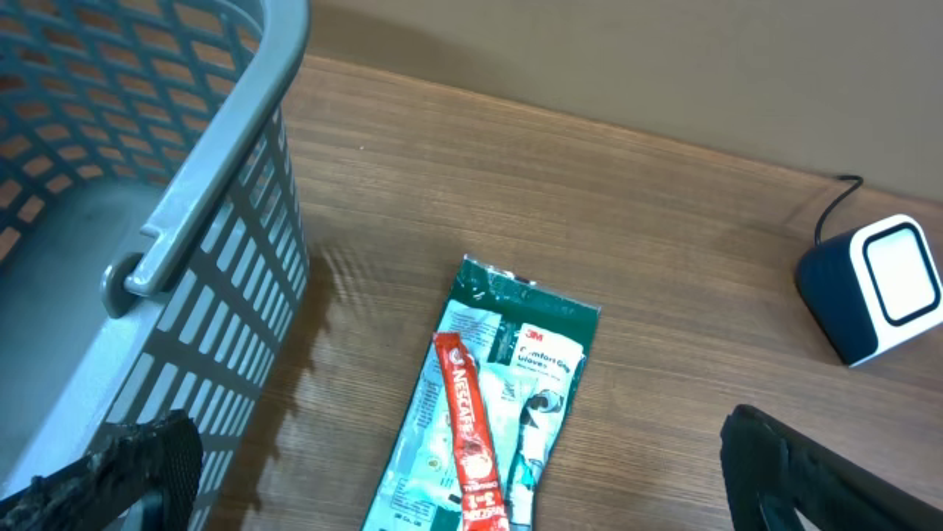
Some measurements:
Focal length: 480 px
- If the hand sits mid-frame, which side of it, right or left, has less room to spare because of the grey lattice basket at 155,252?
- Left.
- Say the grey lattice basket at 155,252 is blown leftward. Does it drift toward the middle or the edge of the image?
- The edge.
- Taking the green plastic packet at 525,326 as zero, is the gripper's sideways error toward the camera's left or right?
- Left.
